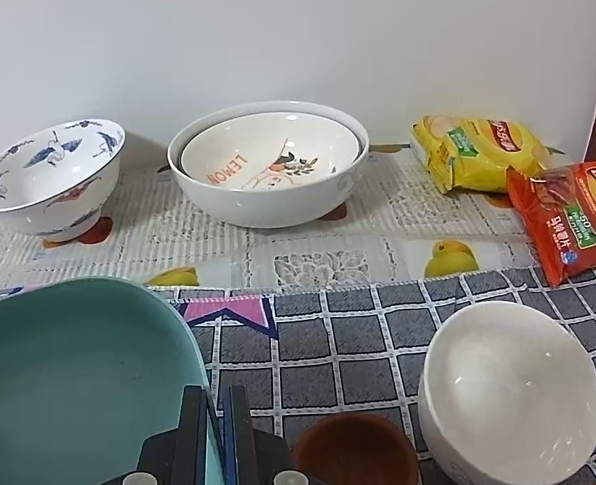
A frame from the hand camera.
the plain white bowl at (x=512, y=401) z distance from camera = 245 mm.
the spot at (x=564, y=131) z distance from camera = 564 mm.
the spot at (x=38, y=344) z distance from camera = 137 mm.
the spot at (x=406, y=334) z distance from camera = 310 mm.
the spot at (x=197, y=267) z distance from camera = 360 mm.
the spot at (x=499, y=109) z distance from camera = 534 mm.
